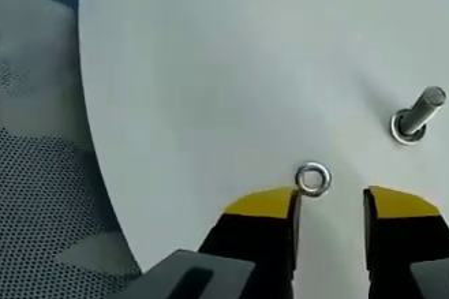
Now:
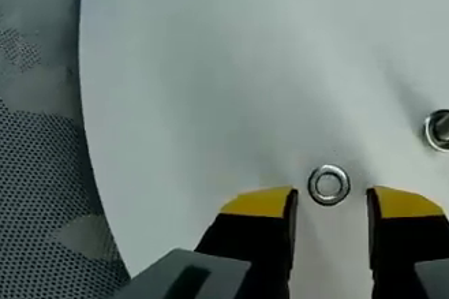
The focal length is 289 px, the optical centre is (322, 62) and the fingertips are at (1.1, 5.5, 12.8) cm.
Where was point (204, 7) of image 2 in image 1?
[193, 31]
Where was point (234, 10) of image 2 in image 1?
[220, 33]
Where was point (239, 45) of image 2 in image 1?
[226, 64]
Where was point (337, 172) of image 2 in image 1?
[320, 168]
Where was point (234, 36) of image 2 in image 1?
[221, 56]
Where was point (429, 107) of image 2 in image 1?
[393, 107]
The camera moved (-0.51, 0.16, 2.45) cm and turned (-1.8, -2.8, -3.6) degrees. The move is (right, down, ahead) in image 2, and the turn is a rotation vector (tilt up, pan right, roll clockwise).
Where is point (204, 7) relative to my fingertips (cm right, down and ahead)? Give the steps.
In image 1: (193, 31)
Lens distortion: too large to triangulate
Depth ≈ 17.4 cm
Right of the camera ≈ -7.7 cm
Down from the camera ≈ -3.5 cm
Offset = (right, down, depth) - fingertips = (-7.7, -3.5, 17.4) - (1.1, 5.5, 12.8) = (-8.8, -9.0, 4.6) cm
Between the fingers? no
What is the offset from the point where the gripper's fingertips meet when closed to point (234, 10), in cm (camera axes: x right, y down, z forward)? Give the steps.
In image 1: (220, 33)
Lens distortion: small
With the camera's turn undone = (220, 33) rotated by (1.8, 2.8, 3.6) degrees = (238, 18)
Parallax in y = 18 - 10 = 8 px, too small to triangulate
Depth ≈ 17.1 cm
Right of the camera ≈ -5.4 cm
Down from the camera ≈ -3.2 cm
Offset = (right, down, depth) - fingertips = (-5.4, -3.2, 17.1) - (1.1, 5.5, 12.8) = (-6.5, -8.7, 4.3) cm
Between the fingers? no
